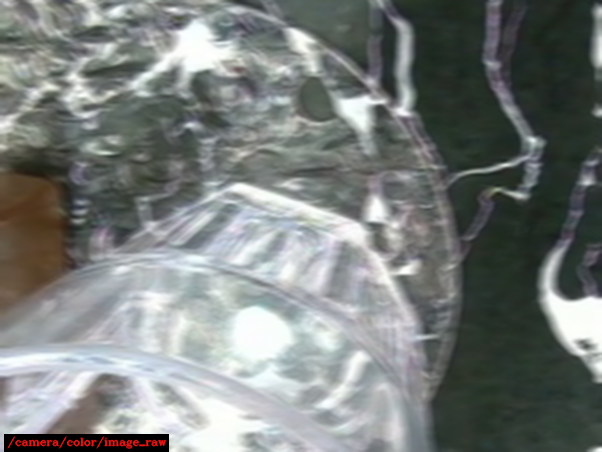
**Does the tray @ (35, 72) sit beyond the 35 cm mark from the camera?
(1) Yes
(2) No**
2

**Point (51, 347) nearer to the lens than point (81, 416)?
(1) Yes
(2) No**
1

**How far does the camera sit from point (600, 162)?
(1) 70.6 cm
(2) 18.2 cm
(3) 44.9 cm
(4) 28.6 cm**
2

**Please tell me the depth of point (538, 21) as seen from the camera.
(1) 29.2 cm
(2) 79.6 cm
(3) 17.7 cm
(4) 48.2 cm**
3

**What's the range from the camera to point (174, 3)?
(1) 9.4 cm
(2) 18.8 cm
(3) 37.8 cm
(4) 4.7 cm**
2

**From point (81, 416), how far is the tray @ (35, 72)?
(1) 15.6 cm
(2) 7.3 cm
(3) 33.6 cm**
2

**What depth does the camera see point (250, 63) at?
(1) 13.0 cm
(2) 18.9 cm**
2

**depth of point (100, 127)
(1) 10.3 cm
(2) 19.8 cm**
2

